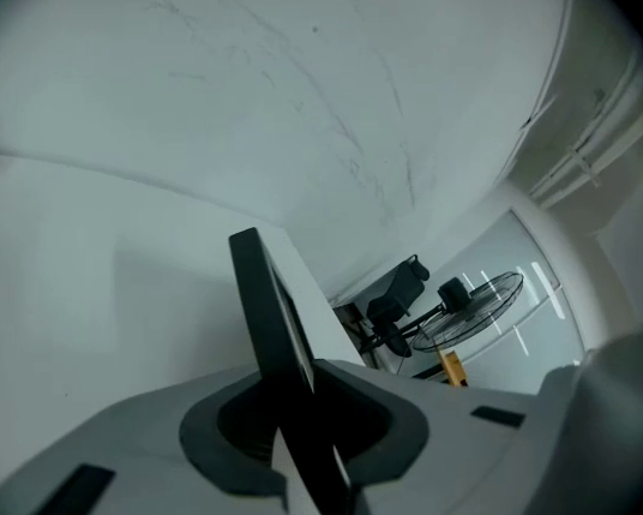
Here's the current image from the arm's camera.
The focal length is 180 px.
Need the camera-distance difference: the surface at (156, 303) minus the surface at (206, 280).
-0.048 m
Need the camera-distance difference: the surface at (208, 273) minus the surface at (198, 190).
-0.043 m
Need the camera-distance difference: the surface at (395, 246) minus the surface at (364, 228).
0.478 m
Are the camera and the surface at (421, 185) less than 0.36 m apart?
No
